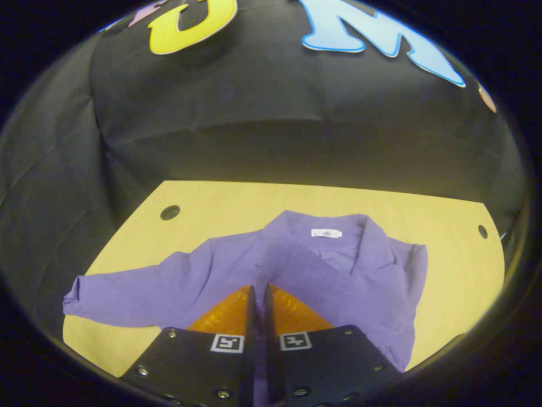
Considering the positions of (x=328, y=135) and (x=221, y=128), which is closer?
(x=328, y=135)

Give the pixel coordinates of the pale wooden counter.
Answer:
(459, 254)

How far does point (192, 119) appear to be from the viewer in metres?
0.379

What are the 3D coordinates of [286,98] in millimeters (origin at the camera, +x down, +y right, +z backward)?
(-235, 35, -303)

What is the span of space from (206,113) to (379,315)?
53.6 centimetres

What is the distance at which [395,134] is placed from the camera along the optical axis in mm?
289

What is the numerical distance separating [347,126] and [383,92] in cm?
12.1

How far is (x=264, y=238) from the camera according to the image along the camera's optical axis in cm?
29.8

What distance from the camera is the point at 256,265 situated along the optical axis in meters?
0.262

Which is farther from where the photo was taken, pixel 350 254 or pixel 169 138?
pixel 169 138

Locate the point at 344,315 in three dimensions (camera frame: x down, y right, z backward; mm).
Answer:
(151, 92, -168)

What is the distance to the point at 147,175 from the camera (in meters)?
0.565

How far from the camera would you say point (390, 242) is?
263mm

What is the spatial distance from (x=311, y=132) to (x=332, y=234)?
23.2 centimetres

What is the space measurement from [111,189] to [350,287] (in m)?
0.982

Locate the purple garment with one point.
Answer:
(324, 265)

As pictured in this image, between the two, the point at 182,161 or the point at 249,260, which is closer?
the point at 249,260

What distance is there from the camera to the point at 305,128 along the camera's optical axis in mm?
341

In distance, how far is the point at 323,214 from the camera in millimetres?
360
